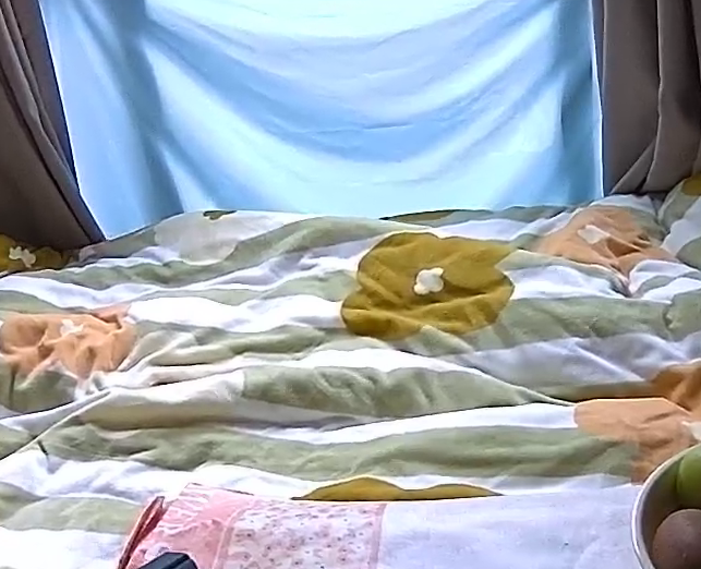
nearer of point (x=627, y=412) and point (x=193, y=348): Point (x=627, y=412)
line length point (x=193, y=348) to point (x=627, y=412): 618 mm
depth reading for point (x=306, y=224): 1396 mm
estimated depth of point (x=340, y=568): 516 mm
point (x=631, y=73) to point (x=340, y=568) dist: 1152 mm
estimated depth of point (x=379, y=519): 556 mm
